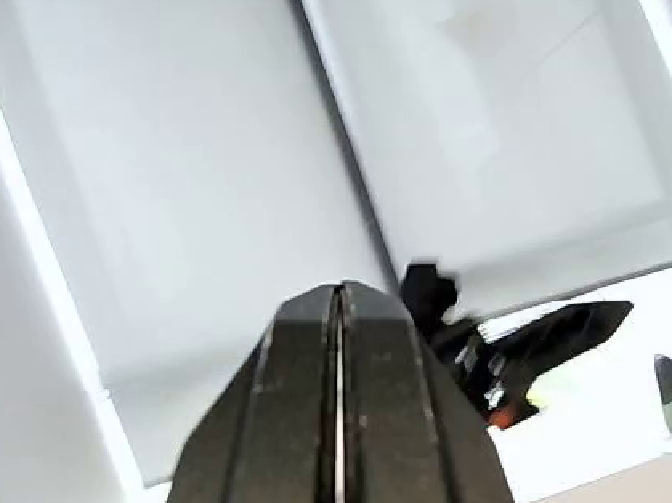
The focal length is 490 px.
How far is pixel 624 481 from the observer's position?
1.930 ft

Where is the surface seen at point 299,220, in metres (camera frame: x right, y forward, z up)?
(-0.118, 1.554, 0.099)

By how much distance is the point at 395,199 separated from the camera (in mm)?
1597

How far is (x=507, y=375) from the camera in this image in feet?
0.836

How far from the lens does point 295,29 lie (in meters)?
1.587

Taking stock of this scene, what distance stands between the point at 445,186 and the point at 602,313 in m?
1.388

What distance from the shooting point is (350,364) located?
0.218ft

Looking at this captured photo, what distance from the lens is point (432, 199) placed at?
5.286 feet

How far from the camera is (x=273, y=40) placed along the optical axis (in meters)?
1.578

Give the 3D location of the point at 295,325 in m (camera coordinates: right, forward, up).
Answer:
(-0.006, 0.074, -0.011)

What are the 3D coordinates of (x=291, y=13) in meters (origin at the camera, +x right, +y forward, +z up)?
(-0.144, 1.590, 0.762)

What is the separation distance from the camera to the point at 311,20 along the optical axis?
5.265ft

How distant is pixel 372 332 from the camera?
0.237 feet

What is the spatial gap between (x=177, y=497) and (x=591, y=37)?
6.545ft
